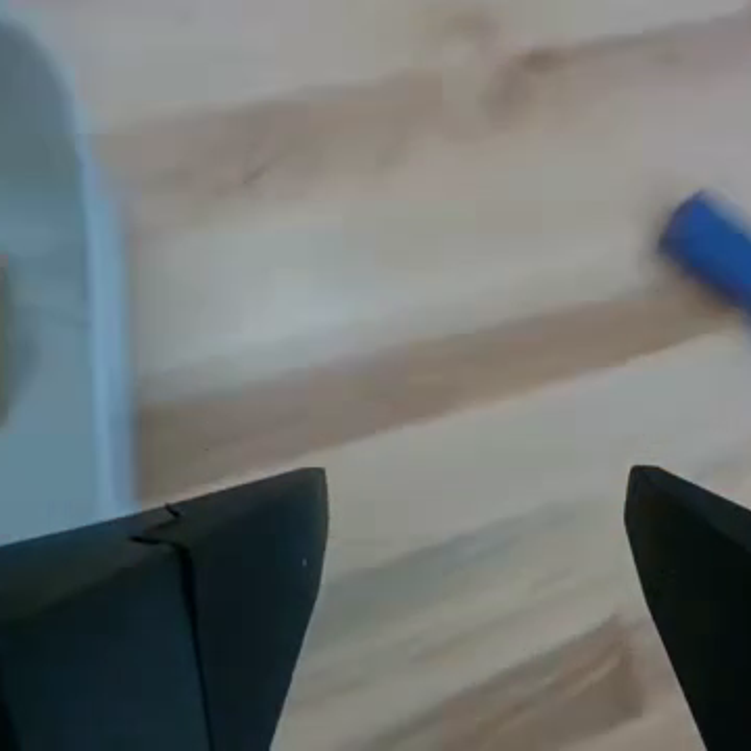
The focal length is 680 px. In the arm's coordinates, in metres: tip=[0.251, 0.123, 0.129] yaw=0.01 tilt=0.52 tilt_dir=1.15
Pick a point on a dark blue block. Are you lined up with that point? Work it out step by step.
Dark blue block: pixel (712, 243)
Going straight down, the gripper lands at: (356, 479)
Gap right in the picture ≈ 0.138 m
Gap up in the picture ≈ 0.093 m
Picture right, in the arm's axes = (cos(yaw), sin(yaw)) = (cos(0.01), sin(0.01)) = (1.000, 0.010)
Picture up, in the arm's axes = (-sin(yaw), cos(yaw)) = (-0.010, 1.000)
Move = gap right × picture right + gap up × picture up = 0.138 × (1.000, 0.010) + 0.093 × (-0.010, 1.000) = (0.137, 0.094) m
Goal = tip + move = (0.251, 0.123) + (0.137, 0.094) = (0.388, 0.217) m
Distance to move = √(0.137² + 0.094²) = 0.166 m
Lined up (within 0.02 m)? 0.166 ≥ 0.02, so no
